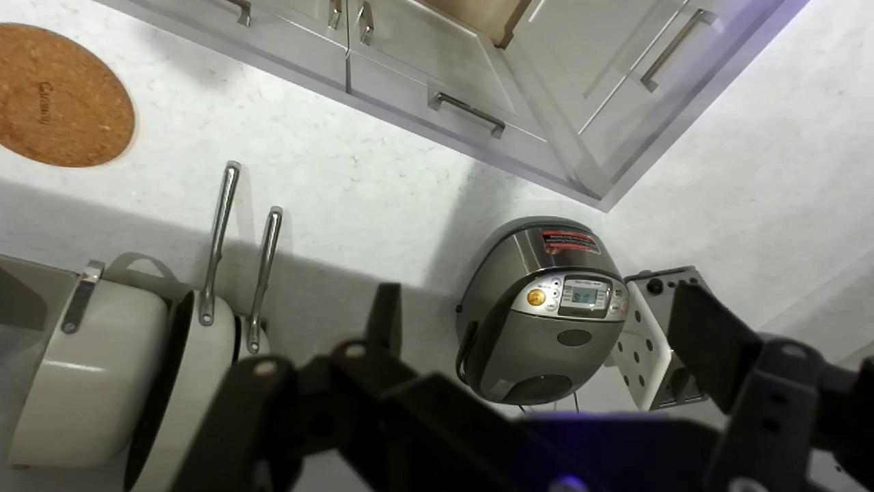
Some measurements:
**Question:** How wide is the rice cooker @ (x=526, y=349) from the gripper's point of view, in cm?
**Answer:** around 25.9 centimeters

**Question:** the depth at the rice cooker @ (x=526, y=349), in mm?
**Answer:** around 780 millimeters

